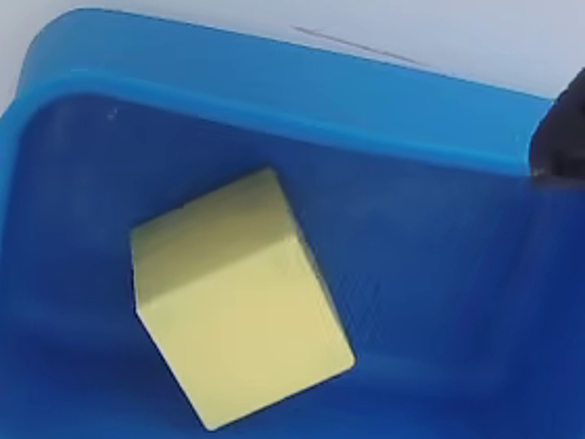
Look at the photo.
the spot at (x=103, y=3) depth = 29 cm.
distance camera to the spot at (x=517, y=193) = 32 cm.
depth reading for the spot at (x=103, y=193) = 30 cm.
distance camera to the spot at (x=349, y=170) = 31 cm.
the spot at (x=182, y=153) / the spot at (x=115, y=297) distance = 7 cm.
